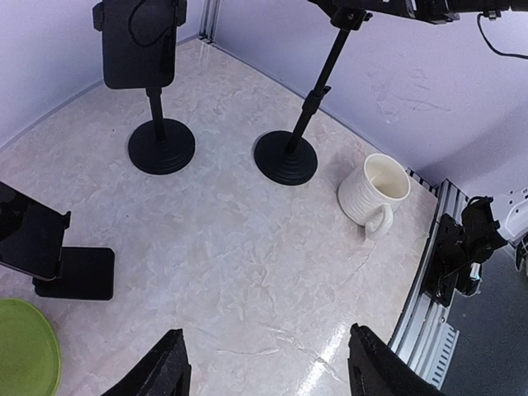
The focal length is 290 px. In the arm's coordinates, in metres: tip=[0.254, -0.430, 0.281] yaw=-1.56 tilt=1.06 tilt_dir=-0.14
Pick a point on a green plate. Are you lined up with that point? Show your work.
Green plate: at (31, 346)
Going straight down, the gripper lands at: (212, 360)
Error right in the picture ≈ -0.237 m
Error up in the picture ≈ -0.023 m (measured in the arm's xy plane; from this camera angle, the point appears above the landing spot)
Picture right, in the arm's axes = (cos(yaw), sin(yaw)) = (cos(-1.56), sin(-1.56)) = (0.011, -1.000)
Picture up, in the arm's axes = (-sin(yaw), cos(yaw)) = (1.000, 0.011)
Move = error right × picture right + error up × picture up = -0.237 × (0.011, -1.000) + (-0.023) × (1.000, 0.011) = (-0.026, 0.237) m
New position = tip + move = (0.254, -0.430) + (-0.026, 0.237) = (0.228, -0.193) m
Distance to move = √((-0.026)² + 0.237²) = 0.238 m
Lined up (within 0.02 m)? 0.238 ≥ 0.02, so no
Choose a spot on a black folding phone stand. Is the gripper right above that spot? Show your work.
Black folding phone stand: at (35, 235)
Going straight down, the gripper lands at: (212, 360)
Error right in the picture ≈ -0.178 m
Error up in the picture ≈ 0.077 m
Picture right, in the arm's axes = (cos(yaw), sin(yaw)) = (cos(-1.56), sin(-1.56)) = (0.011, -1.000)
Picture up, in the arm's axes = (-sin(yaw), cos(yaw)) = (1.000, 0.011)
Move = error right × picture right + error up × picture up = -0.178 × (0.011, -1.000) + 0.077 × (1.000, 0.011) = (0.075, 0.179) m
New position = tip + move = (0.254, -0.430) + (0.075, 0.179) = (0.329, -0.251) m
Distance to move = √(0.075² + 0.179²) = 0.194 m
Lined up (within 0.02 m)? 0.194 ≥ 0.02, so no
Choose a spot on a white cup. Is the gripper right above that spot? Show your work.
White cup: at (358, 197)
Going straight down, the gripper lands at: (212, 360)
Error right in the picture ≈ 0.206 m
Error up in the picture ≈ 0.233 m
Picture right, in the arm's axes = (cos(yaw), sin(yaw)) = (cos(-1.56), sin(-1.56)) = (0.011, -1.000)
Picture up, in the arm's axes = (-sin(yaw), cos(yaw)) = (1.000, 0.011)
Move = error right × picture right + error up × picture up = 0.206 × (0.011, -1.000) + 0.233 × (1.000, 0.011) = (0.235, -0.203) m
New position = tip + move = (0.254, -0.430) + (0.235, -0.203) = (0.489, -0.633) m
Distance to move = √(0.235² + (-0.203)²) = 0.311 m
Lined up (within 0.02 m)? 0.311 ≥ 0.02, so no
